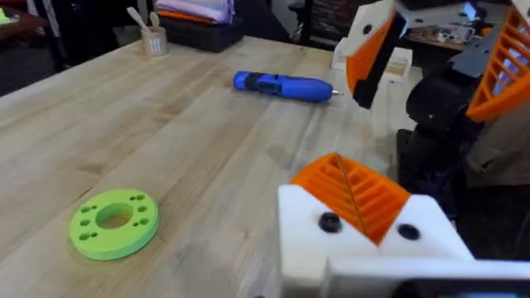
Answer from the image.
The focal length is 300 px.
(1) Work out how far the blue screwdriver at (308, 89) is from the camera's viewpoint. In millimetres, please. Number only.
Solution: 597
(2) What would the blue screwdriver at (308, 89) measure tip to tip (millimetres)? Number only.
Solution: 232
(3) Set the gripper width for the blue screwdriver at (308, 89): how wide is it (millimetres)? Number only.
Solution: 41
